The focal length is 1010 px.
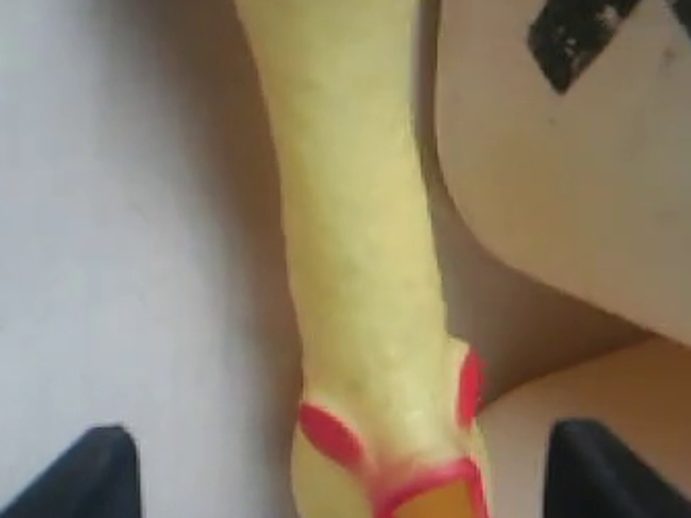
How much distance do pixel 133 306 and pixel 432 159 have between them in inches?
2.81

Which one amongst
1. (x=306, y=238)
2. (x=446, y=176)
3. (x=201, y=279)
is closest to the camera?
(x=306, y=238)

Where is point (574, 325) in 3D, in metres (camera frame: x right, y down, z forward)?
(0.059, 0.017, 0.262)

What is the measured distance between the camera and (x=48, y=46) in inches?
6.31

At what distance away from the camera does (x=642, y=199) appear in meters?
0.169

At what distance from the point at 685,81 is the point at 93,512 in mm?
110

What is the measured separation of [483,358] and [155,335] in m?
0.088

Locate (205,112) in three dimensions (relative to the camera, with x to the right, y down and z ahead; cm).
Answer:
(-2.5, -2.6, 18.1)

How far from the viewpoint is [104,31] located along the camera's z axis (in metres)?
0.165

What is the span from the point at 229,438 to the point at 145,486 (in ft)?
0.063

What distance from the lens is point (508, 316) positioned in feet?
0.806

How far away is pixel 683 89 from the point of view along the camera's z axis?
0.517ft

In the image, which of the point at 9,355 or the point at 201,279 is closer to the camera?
the point at 9,355

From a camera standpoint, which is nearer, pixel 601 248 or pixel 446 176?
pixel 601 248

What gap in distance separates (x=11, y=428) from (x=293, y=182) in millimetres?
64

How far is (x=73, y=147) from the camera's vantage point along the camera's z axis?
167mm

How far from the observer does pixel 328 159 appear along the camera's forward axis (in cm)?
16.0

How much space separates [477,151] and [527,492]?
0.246ft

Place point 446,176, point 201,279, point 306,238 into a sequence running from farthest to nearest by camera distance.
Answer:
point 446,176 > point 201,279 > point 306,238

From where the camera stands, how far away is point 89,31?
0.538 ft

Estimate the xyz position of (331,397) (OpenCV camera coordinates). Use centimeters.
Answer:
(-0.2, 2.4, 17.6)

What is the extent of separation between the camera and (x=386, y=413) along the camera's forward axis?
0.566ft

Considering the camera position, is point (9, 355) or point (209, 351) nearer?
point (9, 355)
